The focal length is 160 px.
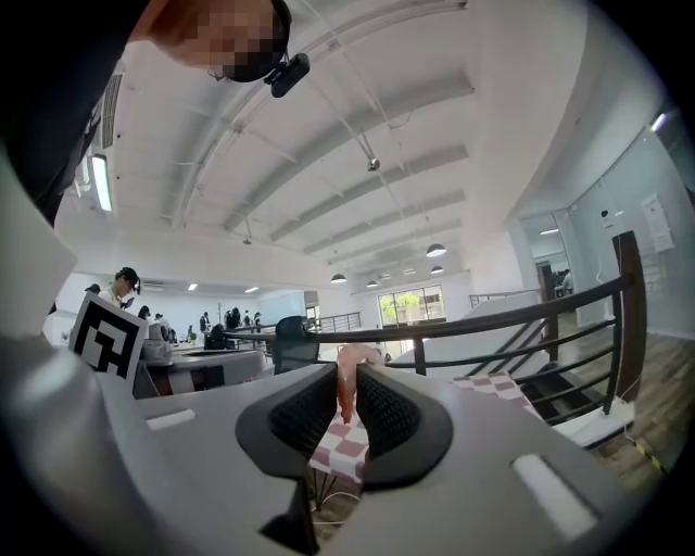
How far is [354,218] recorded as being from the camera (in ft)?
14.706

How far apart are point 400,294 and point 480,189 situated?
14.142 feet

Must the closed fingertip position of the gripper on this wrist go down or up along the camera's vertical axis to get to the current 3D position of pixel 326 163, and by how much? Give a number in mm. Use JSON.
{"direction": "up", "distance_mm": 2187}

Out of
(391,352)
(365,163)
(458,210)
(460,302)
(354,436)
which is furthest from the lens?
(391,352)

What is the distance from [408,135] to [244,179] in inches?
115.79

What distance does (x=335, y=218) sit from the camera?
4.345 m

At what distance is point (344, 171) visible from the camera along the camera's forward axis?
9.229 feet

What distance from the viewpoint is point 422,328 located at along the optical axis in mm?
860

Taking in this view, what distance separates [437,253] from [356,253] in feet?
10.436

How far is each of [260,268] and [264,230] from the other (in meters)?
1.118

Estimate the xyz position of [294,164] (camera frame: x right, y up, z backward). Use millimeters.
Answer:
(-895, 1980, -2333)

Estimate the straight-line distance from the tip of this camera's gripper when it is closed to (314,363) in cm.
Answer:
101.3

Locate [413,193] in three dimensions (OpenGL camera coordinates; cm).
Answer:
(157.9, 217.0, -357.3)

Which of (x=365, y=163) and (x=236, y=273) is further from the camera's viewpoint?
(x=236, y=273)

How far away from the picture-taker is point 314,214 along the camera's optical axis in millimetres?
3926

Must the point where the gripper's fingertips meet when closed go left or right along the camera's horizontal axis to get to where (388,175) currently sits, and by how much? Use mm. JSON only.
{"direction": "right", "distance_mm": 836}

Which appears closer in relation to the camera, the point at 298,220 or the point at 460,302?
the point at 298,220

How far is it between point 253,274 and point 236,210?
186.0cm

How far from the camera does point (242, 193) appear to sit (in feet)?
8.873

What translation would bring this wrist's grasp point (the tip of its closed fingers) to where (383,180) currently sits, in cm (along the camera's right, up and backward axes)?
(55.9, 164.1, -218.4)

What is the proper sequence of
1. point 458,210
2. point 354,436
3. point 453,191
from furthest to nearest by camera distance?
point 458,210 > point 453,191 > point 354,436

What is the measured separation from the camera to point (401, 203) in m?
3.930

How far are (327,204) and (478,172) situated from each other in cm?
333.9

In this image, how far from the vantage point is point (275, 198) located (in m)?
3.129

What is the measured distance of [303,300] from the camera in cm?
599.8

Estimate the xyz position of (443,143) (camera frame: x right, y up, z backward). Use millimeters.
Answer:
(1744, 2549, -2228)
